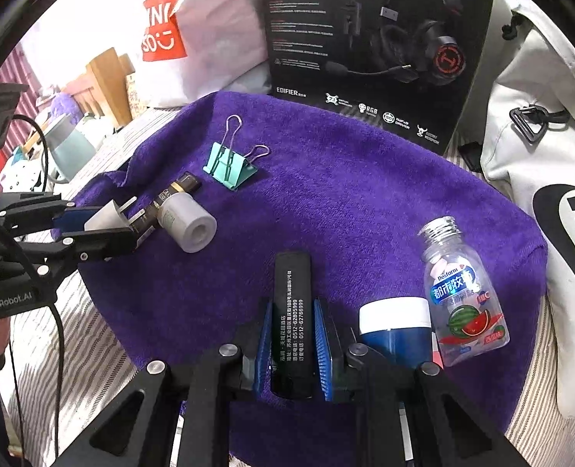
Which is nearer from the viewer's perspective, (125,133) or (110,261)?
(110,261)

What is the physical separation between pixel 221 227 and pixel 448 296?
145mm

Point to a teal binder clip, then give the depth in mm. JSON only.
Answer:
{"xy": [230, 167], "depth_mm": 172}

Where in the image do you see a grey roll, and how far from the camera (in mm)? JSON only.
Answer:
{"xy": [188, 225], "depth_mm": 130}

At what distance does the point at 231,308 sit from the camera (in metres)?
0.13

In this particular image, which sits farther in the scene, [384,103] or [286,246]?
[384,103]

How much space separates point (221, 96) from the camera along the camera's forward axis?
212 mm

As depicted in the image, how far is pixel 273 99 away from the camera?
191 millimetres

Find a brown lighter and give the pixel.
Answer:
(172, 194)

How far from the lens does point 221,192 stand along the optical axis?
17.6 cm

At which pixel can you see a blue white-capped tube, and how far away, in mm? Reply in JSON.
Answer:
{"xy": [394, 325], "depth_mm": 86}

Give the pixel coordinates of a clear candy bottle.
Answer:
[462,298]

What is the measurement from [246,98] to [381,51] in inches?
5.26

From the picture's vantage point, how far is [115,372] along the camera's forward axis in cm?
11.2

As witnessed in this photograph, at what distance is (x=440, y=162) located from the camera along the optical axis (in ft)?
0.45

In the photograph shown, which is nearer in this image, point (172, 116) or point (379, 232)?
point (379, 232)

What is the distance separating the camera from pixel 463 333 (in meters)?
0.09

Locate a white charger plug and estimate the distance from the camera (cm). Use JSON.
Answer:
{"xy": [107, 217], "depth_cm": 12.0}

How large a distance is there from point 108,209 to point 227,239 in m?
0.09

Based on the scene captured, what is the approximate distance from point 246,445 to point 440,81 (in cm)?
28.6

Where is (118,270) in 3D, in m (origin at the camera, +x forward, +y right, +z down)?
(0.142, -0.125, 0.026)

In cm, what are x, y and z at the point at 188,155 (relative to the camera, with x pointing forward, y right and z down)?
(20.4, -9.5, -7.6)

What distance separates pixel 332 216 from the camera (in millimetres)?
157
